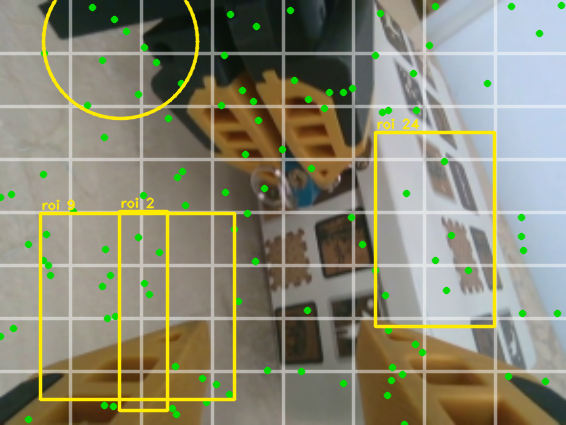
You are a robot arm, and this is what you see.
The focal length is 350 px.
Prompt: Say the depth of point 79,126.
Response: Approximately 18.6 cm

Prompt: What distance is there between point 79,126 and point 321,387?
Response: Approximately 18.3 cm

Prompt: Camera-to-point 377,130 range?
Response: Approximately 16.2 cm

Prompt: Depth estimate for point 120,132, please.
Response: Approximately 19.9 cm

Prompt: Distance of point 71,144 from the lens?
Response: Approximately 18.0 cm

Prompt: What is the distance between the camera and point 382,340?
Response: Approximately 7.8 cm

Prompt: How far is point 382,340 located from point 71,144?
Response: Approximately 17.8 cm

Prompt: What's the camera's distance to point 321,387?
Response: Approximately 16.6 cm

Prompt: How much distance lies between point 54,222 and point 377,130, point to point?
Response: Approximately 15.8 cm

